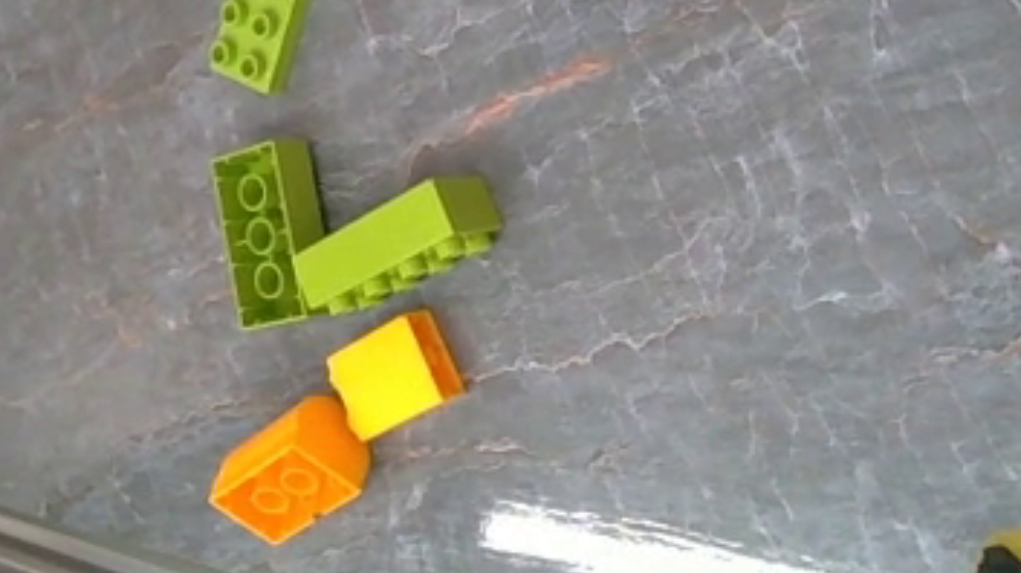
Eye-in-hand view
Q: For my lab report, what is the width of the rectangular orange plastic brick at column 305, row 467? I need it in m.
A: 0.036 m
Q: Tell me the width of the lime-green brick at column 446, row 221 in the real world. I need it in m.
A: 0.026 m
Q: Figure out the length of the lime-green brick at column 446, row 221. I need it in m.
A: 0.072 m
